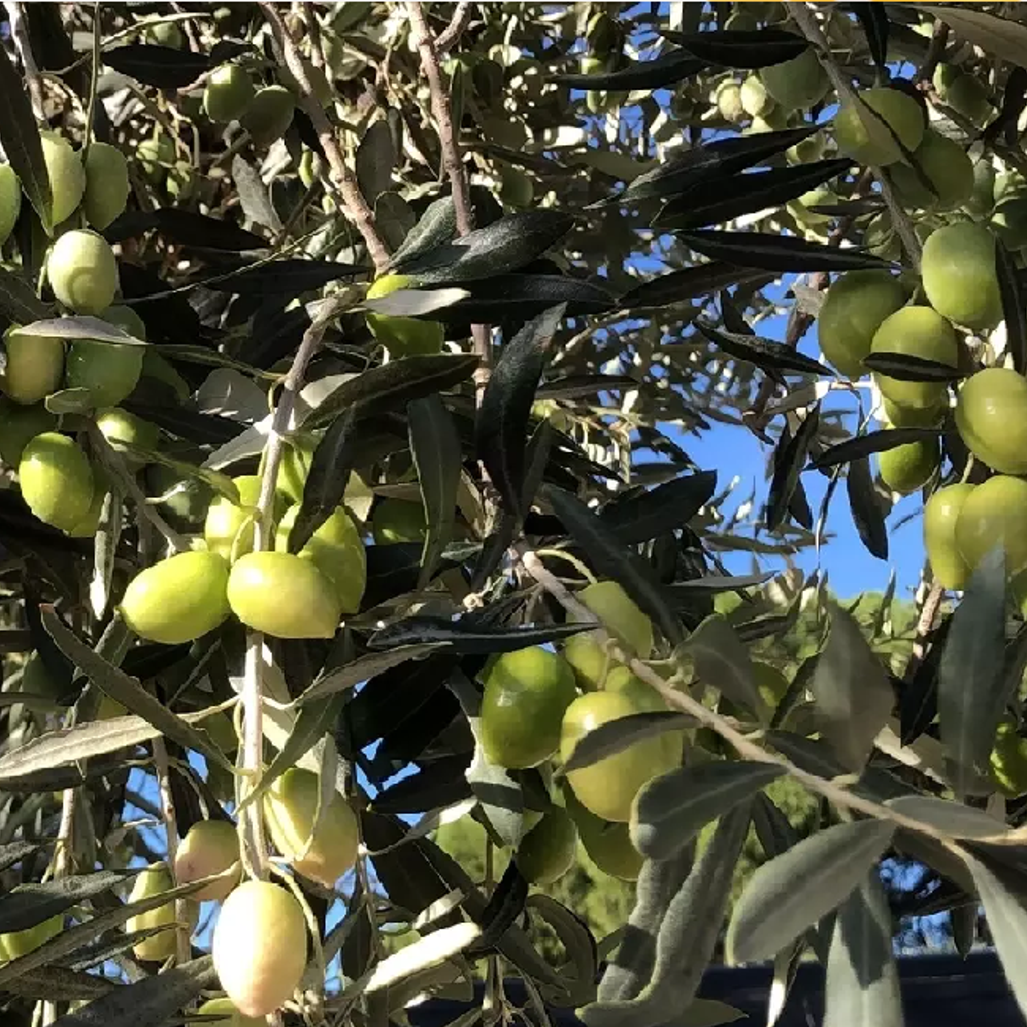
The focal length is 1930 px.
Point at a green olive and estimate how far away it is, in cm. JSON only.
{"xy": [620, 767], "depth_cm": 33.5}
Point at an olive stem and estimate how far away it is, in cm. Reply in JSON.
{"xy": [790, 767], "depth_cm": 31.9}
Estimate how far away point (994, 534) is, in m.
0.373
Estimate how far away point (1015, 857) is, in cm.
31.2
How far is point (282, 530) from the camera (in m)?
0.379
